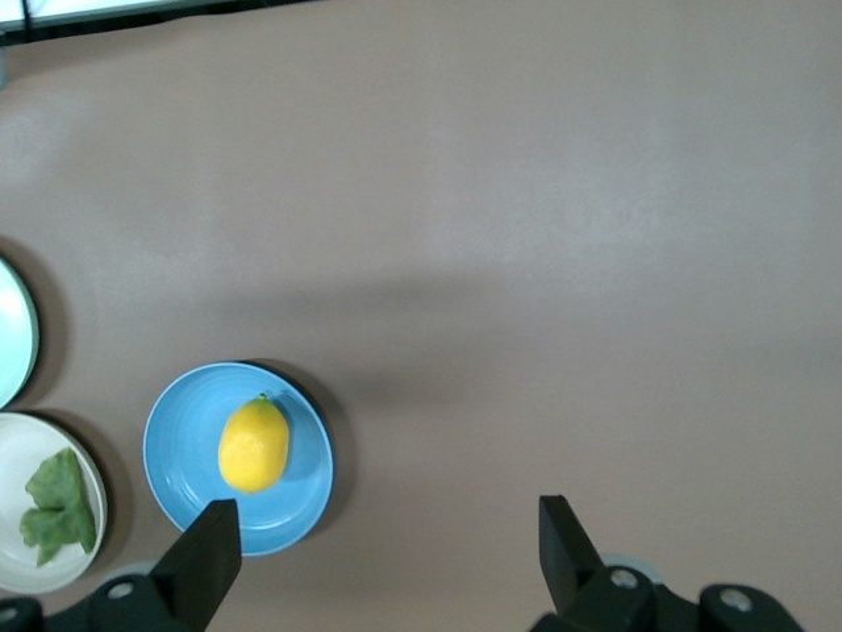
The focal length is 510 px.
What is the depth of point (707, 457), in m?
0.459
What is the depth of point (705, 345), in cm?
44.8
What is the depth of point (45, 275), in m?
0.534
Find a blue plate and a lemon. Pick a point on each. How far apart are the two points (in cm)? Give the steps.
Blue plate: pixel (191, 411), depth ≈ 51.6 cm
Lemon: pixel (255, 435), depth ≈ 45.5 cm
Offset across the image ≈ 8.7 cm
Depth offset = 51.6 − 45.5 = 6.1 cm
Total distance = √(offset across the image² + depth offset²) = √(8.7² + 6.1²) = 10.6 cm
